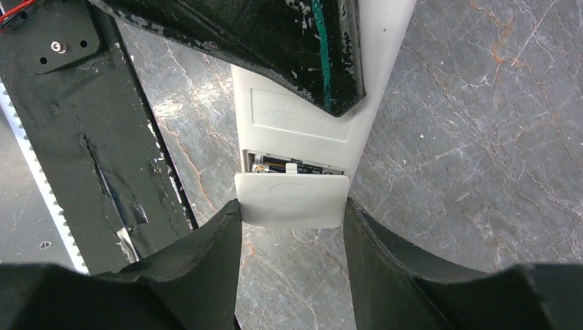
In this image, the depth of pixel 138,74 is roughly 28.4 cm.
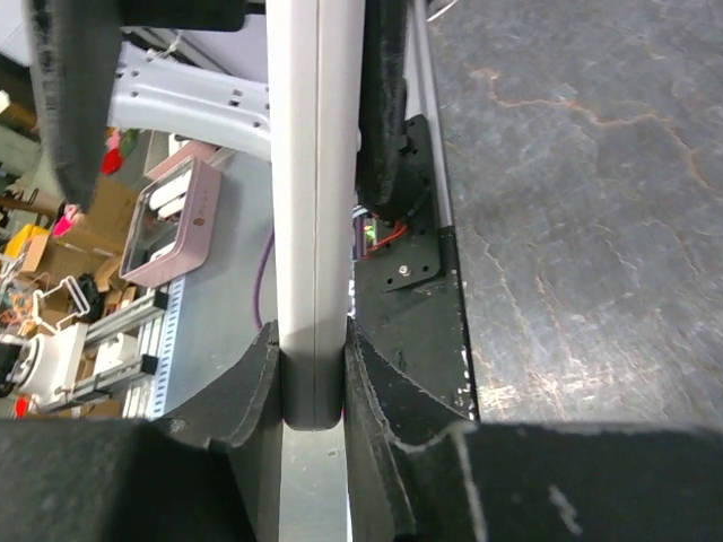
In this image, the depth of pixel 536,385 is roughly 36.9 cm.
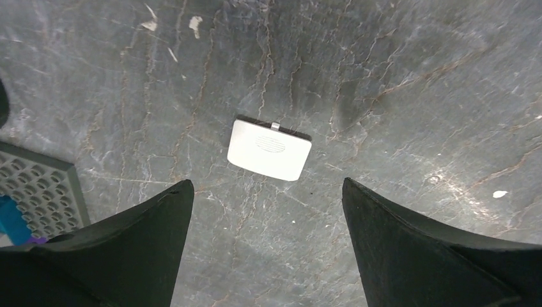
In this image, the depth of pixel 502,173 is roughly 16.0 cm.
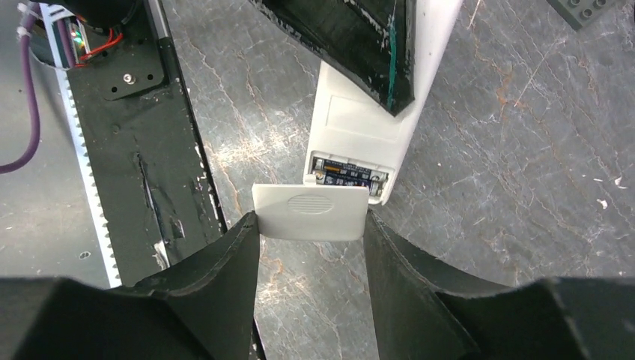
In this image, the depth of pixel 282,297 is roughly 31.7 cm.
